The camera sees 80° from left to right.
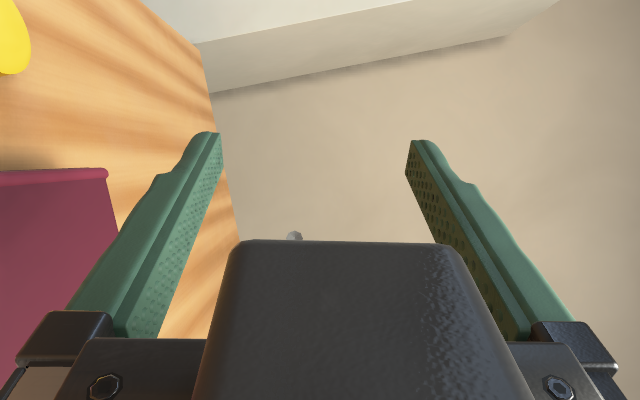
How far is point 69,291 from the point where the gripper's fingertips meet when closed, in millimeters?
138

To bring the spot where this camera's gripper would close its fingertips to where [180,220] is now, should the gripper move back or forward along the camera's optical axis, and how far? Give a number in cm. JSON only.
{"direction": "back", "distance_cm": 5.8}

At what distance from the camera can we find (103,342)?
0.200 feet

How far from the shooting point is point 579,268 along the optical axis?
44.18 inches

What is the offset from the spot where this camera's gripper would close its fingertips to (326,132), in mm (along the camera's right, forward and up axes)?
(20, 924, 172)

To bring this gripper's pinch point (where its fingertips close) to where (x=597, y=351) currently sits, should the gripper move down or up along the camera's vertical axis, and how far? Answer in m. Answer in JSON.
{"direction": "down", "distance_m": 0.050}

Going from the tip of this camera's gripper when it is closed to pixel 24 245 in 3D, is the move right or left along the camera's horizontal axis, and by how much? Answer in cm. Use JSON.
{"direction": "left", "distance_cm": 12.6}

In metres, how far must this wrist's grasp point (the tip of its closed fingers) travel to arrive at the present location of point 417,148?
0.043

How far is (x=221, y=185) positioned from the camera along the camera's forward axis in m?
0.615

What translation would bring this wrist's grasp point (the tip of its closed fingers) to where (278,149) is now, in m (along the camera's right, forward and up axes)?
(-0.118, 0.932, 0.125)

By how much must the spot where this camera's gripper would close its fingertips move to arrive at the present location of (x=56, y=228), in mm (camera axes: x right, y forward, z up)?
(-126, 18, -34)

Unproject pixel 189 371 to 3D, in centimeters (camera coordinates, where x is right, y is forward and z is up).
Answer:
(-2.0, 5.8, -2.6)

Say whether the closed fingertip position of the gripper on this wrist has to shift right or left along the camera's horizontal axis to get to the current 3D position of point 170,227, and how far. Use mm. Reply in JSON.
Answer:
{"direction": "left", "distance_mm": 39}

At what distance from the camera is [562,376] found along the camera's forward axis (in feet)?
0.198

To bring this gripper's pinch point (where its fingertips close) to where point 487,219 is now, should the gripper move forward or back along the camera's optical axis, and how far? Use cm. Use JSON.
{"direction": "back", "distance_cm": 5.3}

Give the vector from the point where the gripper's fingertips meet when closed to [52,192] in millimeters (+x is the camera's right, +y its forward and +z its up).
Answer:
(-129, 20, -17)

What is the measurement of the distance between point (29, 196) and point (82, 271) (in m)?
0.047

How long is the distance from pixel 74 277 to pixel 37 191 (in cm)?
4.6

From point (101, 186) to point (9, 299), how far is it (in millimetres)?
89

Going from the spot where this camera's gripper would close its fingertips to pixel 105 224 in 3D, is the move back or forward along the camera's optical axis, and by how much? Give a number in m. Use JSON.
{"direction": "forward", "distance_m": 0.058}
